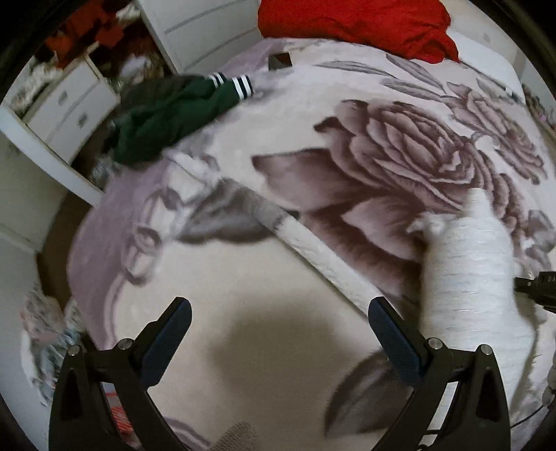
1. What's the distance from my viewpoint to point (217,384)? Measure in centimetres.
21.9
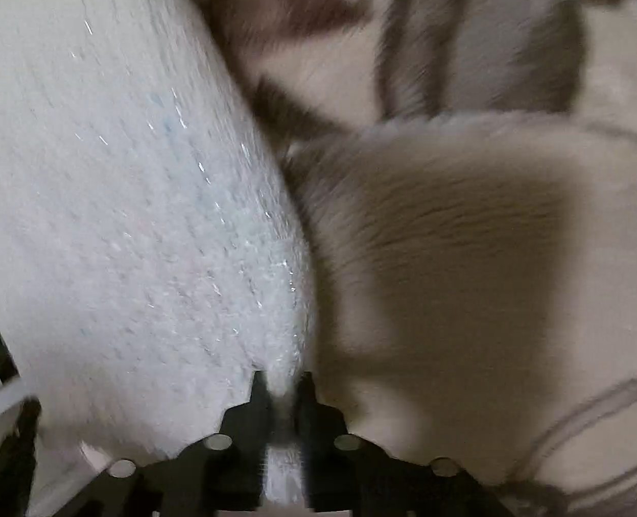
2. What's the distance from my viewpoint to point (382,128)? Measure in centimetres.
13.1
